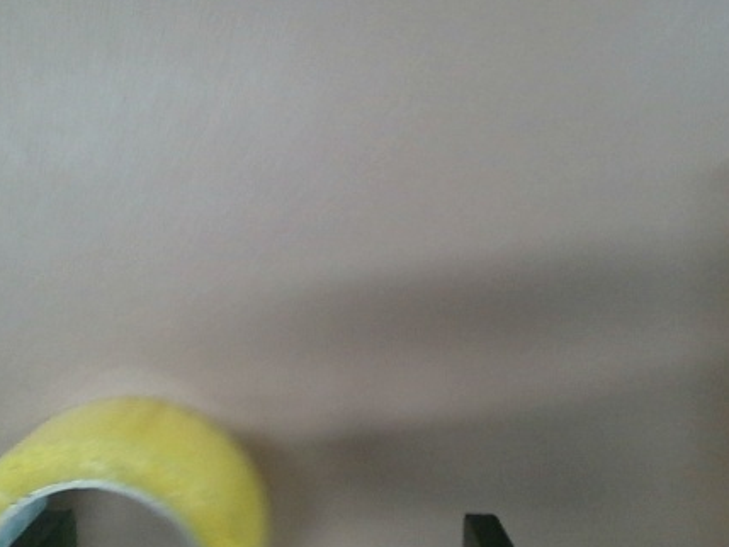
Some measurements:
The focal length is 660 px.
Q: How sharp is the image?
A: The image is rather soft and grainy, with little fine detail visible.
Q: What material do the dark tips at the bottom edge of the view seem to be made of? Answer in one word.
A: Rubber
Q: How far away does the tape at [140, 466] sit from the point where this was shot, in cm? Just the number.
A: 19
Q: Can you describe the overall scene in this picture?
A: A yellow ring-shaped object, which looks like a roll of tape, sits at the lower left on a plain greyish surface. Soft shadows stretch across the surface to the right, and dark gripper tips show at the bottom edge.
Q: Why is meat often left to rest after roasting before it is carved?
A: Resting helps the meat hold on to its juices, so less liquid runs out when it is cut.
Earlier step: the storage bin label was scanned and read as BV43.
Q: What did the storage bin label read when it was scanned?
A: The storage bin label read BV43.
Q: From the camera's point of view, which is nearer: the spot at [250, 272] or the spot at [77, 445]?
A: spot at [77, 445]
